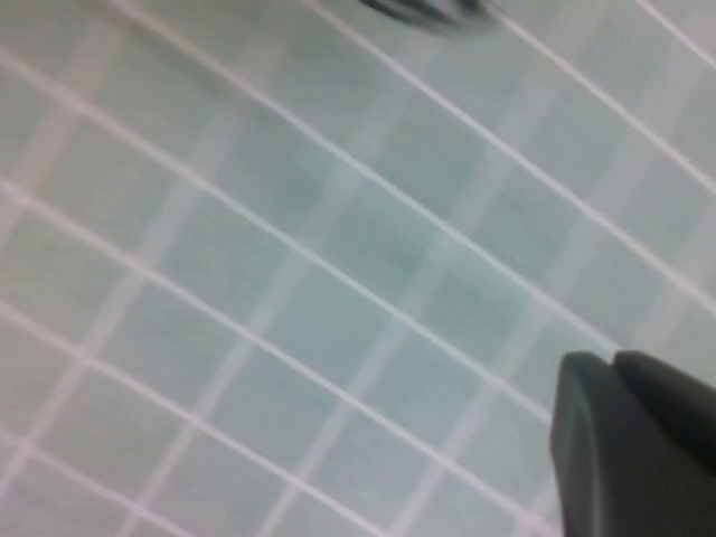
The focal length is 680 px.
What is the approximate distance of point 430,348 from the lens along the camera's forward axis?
0.916 ft

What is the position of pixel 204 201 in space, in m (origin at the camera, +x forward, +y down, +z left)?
(0.254, -0.030, 0.057)

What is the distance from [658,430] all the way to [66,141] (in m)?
0.221

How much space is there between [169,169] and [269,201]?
0.038 metres

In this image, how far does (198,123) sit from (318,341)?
9.5 cm

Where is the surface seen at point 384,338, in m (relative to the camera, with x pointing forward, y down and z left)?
(0.275, 0.023, -0.011)

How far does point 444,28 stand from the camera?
0.869 feet

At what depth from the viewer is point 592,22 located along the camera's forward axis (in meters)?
0.277

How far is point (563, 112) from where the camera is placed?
27.8cm

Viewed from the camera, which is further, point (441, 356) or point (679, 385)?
point (441, 356)

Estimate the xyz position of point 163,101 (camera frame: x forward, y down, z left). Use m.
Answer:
(0.247, -0.066, 0.069)

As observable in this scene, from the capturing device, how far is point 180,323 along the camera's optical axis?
10.19 inches

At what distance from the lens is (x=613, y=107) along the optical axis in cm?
28.2

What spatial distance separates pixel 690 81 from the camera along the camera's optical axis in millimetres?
288

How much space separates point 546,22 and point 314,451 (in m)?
0.196

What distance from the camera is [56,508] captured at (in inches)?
10.32

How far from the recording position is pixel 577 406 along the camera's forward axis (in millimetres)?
101

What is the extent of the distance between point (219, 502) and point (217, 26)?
0.598 feet

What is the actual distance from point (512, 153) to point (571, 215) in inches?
1.43

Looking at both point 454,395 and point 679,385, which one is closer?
point 679,385

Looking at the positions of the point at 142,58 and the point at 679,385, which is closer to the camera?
the point at 679,385
